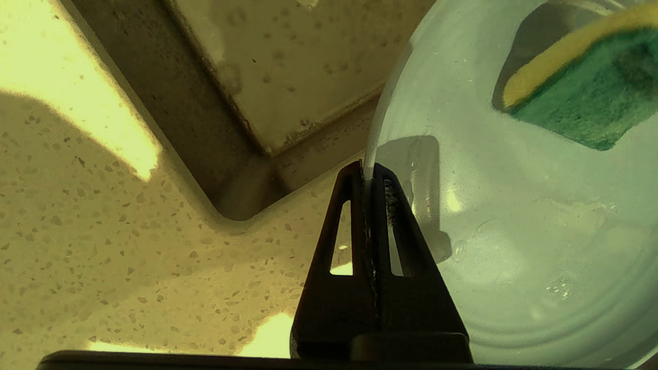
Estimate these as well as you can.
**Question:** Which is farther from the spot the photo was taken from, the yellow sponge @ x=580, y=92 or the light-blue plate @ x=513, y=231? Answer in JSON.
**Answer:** {"estimate": "light-blue plate"}

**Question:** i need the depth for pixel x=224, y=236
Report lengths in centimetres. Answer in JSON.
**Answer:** {"estimate_cm": 17.0}

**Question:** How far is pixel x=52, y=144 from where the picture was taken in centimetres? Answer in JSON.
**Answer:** {"estimate_cm": 15.1}

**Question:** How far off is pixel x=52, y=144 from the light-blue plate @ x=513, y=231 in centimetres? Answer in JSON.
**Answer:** {"estimate_cm": 21.8}

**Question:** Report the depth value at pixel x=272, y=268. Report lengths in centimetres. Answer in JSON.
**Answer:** {"estimate_cm": 17.5}

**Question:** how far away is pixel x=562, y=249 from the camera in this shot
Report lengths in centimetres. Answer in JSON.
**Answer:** {"estimate_cm": 16.5}

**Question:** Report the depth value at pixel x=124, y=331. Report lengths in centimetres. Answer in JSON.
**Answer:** {"estimate_cm": 16.9}

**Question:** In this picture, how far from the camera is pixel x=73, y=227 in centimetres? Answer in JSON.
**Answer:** {"estimate_cm": 15.9}

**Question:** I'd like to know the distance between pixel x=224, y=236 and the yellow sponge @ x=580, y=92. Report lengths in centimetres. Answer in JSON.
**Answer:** {"estimate_cm": 17.0}

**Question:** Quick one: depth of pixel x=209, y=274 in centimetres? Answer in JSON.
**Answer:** {"estimate_cm": 17.1}

